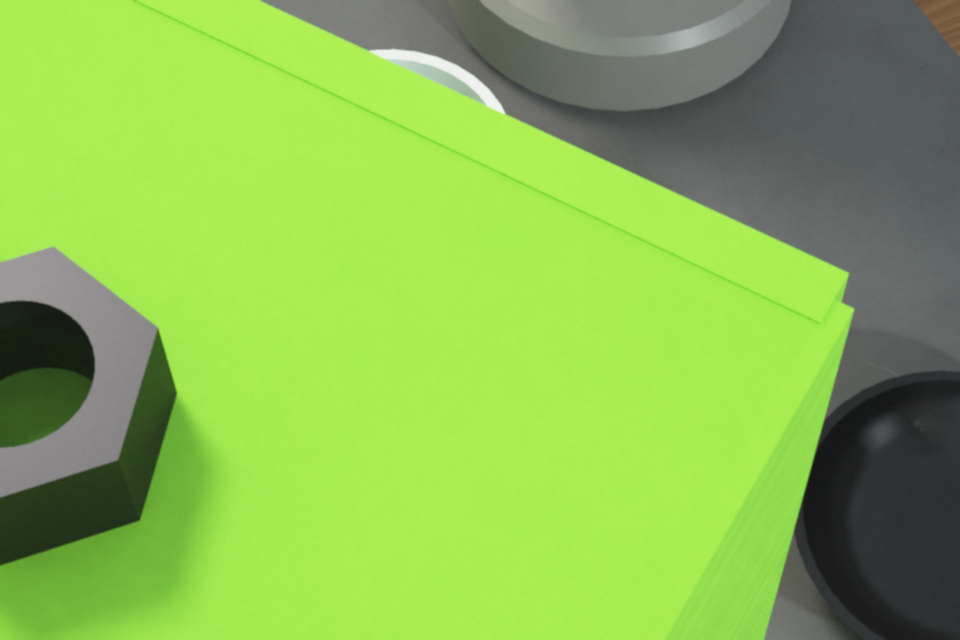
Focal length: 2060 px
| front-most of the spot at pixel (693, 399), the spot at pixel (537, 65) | spot at pixel (693, 399) |
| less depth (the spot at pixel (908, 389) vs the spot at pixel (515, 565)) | spot at pixel (515, 565) |
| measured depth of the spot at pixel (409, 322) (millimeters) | 327 |
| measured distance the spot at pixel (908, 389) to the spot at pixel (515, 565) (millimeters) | 290 |
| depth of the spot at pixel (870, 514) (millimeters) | 568 |
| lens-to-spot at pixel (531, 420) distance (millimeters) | 318 |
